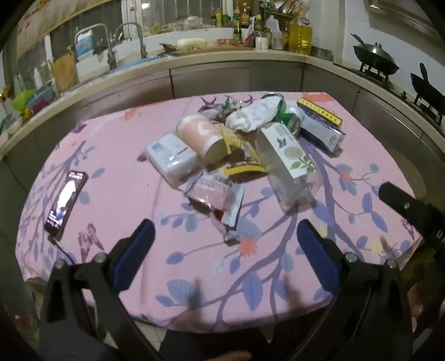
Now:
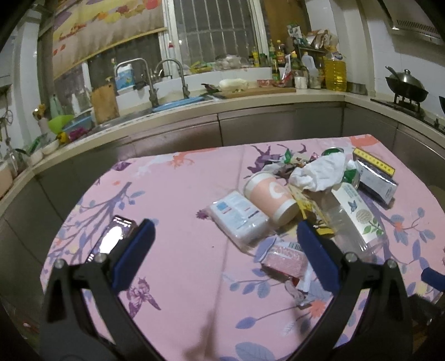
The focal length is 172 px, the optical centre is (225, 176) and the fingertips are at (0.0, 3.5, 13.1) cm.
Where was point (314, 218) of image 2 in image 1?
[242, 154]
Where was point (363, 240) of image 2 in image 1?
[290, 175]
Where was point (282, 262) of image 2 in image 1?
[206, 193]
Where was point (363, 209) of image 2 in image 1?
[293, 146]
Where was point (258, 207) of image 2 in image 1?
[188, 145]
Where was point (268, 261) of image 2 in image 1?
[193, 193]
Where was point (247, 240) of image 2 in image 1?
[176, 175]
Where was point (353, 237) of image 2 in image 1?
[283, 173]
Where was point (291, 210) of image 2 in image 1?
[218, 145]
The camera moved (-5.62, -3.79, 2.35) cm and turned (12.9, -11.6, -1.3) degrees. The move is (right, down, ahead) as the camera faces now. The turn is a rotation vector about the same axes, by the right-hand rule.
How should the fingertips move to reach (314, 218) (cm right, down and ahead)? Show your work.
In image 1: (242, 154)
Lens distortion: too large to triangulate
Estimated depth ≈ 23.5 cm
Right of the camera ≈ 13.8 cm
Down from the camera ≈ 6.7 cm
Offset = (right, down, depth) − fingertips = (13.8, 6.7, 23.5) − (0.0, 3.5, 13.1) = (13.8, 3.2, 10.4) cm
Would the fingertips close on that exact spot? no
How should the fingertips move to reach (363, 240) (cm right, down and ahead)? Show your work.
In image 1: (290, 175)
Lens distortion: too large to triangulate
Estimated depth ≈ 15.6 cm
Right of the camera ≈ 17.8 cm
Down from the camera ≈ 8.3 cm
Offset = (right, down, depth) − fingertips = (17.8, 8.3, 15.6) − (0.0, 3.5, 13.1) = (17.8, 4.8, 2.5) cm
Would the fingertips close on that exact spot? no
